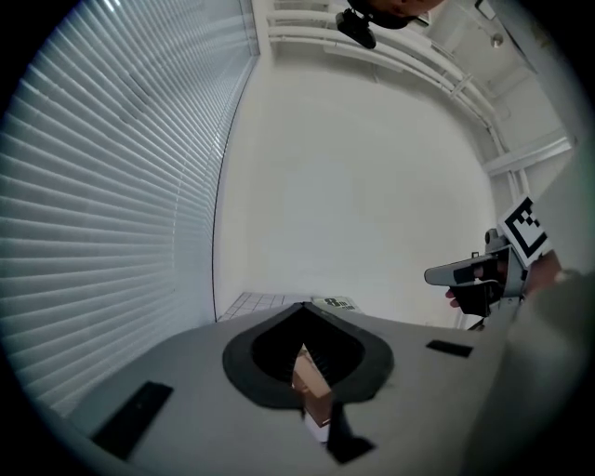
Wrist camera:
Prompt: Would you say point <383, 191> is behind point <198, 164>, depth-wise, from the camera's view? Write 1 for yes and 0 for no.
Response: 1

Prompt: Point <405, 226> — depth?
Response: 774 millimetres

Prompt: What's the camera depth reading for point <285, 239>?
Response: 752 millimetres

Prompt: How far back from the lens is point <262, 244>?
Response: 748 millimetres

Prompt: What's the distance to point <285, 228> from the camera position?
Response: 755 millimetres

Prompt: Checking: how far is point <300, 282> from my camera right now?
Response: 745 millimetres

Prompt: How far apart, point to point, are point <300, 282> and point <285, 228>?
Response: 306 millimetres

